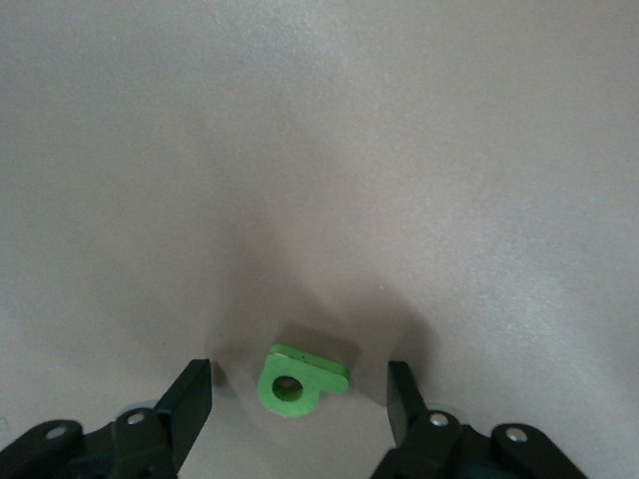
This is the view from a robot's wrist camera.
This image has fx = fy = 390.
Tell me the distance from the camera to the surface at x=159, y=423. In centimeters, please.
Answer: About 10.9 cm
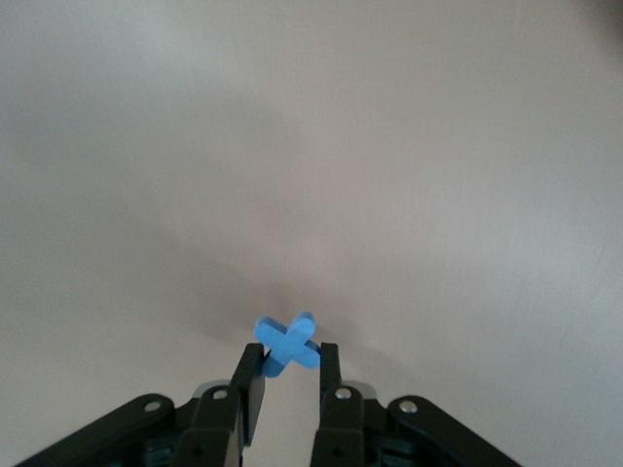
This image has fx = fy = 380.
Tell me the distance from the camera to the surface at x=398, y=93. In centimeters, please.
Answer: About 16.6 cm
